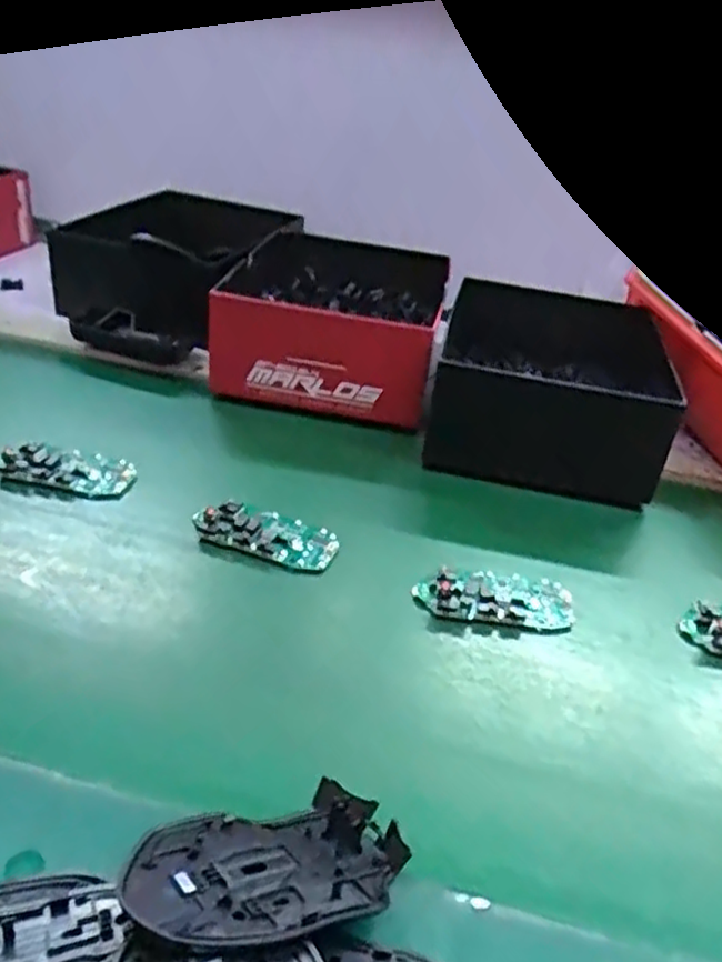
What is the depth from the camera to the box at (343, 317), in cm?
73.9
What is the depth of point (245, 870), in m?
0.296
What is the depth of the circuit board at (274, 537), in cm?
51.7
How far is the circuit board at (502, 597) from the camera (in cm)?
48.6
